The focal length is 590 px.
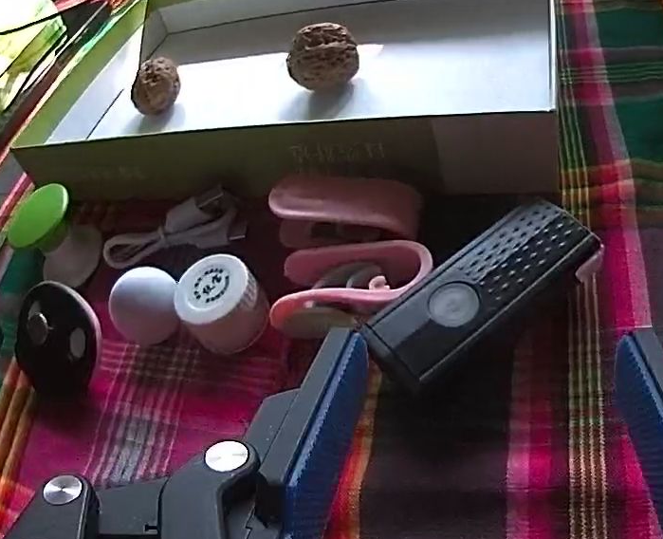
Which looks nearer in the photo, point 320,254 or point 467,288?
point 467,288

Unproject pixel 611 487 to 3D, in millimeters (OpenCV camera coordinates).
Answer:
(64, 55, 123)

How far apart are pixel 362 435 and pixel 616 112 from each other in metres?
0.148

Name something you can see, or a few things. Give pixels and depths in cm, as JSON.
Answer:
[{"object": "black ribbed remote-like bar", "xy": [485, 288], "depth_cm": 14.4}, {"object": "white capped small jar", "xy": [220, 299], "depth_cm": 17.5}]

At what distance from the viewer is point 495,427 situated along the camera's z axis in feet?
0.470

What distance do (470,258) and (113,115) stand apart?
0.759 ft

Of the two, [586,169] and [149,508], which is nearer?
[149,508]

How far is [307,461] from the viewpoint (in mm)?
87

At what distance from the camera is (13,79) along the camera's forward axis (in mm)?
411

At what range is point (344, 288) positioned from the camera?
16.4 centimetres

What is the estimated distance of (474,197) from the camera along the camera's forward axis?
0.626 ft

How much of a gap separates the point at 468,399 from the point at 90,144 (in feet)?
0.566

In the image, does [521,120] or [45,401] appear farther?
[45,401]

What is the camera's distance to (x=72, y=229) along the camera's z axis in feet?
0.777

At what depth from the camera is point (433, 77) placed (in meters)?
0.236

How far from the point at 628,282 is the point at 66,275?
0.692 ft

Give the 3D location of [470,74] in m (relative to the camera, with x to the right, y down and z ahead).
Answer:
(0.057, -0.082, 0.229)

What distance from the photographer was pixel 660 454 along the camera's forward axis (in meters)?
0.079
